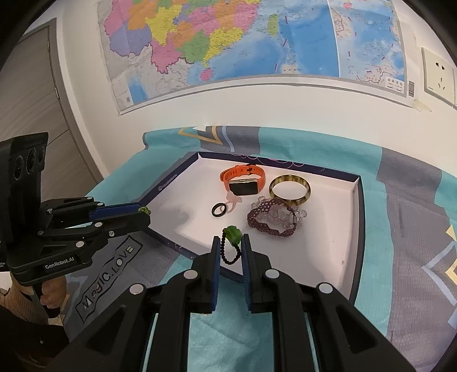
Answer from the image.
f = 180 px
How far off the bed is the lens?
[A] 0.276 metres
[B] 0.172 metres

B

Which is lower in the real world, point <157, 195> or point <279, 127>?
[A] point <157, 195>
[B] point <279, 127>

A

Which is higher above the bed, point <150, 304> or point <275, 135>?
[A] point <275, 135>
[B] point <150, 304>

B

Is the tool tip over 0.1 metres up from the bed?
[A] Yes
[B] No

B

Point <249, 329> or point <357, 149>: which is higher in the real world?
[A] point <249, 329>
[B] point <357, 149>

B

